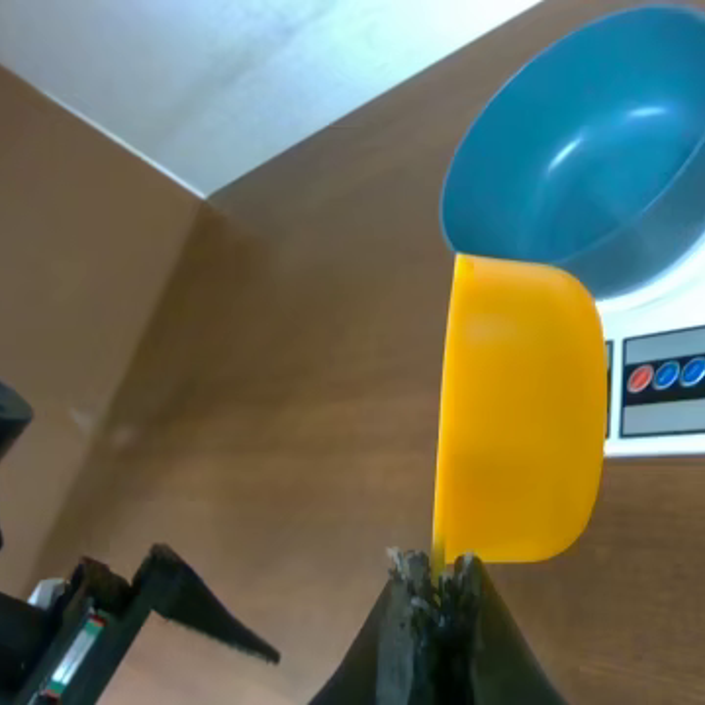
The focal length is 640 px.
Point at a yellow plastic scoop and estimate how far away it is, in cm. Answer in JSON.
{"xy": [521, 431], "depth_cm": 10.2}
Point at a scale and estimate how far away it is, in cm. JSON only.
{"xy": [686, 326], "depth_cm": 32.7}
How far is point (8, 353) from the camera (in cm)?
82.6
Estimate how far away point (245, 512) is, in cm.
55.2
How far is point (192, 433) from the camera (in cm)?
68.5
